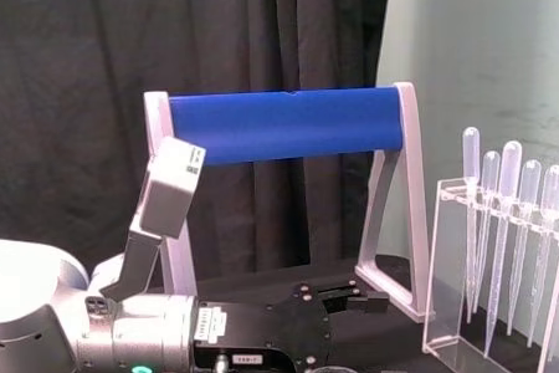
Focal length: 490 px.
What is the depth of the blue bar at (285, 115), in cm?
52.0
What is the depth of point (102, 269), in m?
0.327
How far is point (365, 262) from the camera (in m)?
0.761
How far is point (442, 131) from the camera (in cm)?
117.6
